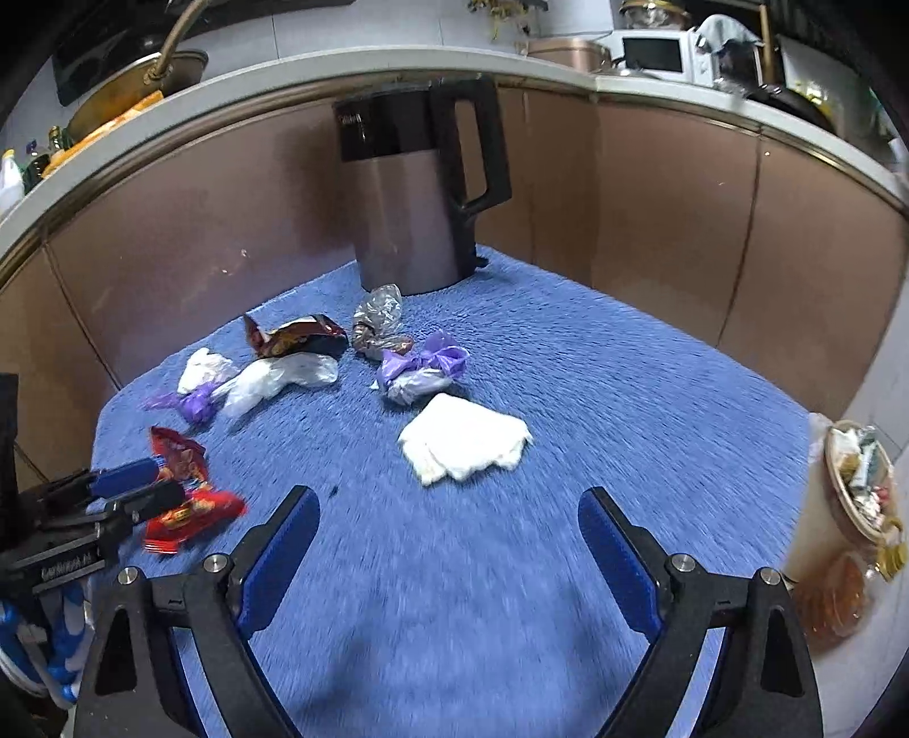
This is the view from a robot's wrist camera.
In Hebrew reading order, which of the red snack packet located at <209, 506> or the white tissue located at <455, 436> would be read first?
the white tissue
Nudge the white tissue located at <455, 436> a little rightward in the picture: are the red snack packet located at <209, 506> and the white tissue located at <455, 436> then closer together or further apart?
further apart
